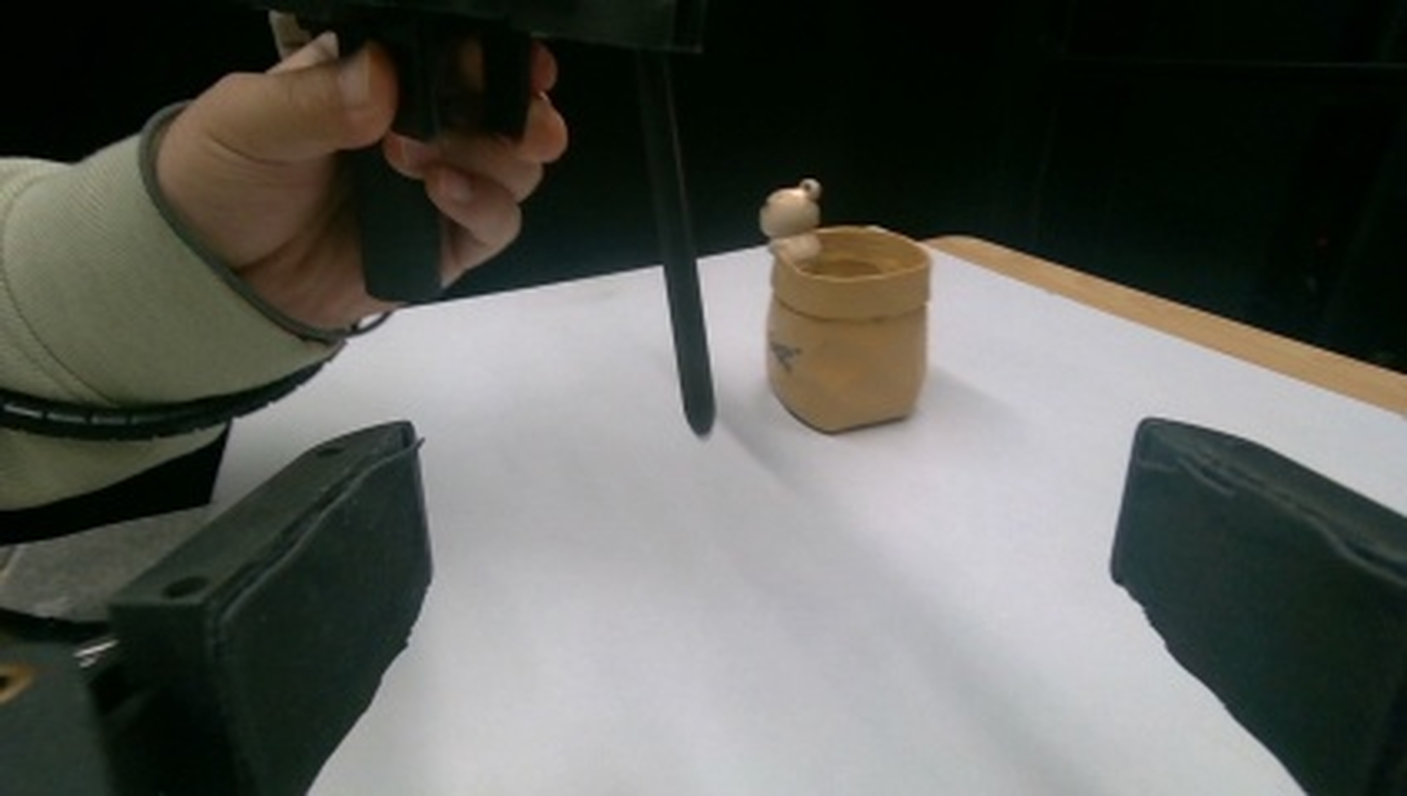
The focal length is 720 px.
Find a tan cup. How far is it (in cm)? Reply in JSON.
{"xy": [847, 316], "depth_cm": 30.7}
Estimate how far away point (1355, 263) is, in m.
1.194
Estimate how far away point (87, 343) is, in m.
0.228
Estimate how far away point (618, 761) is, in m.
0.194
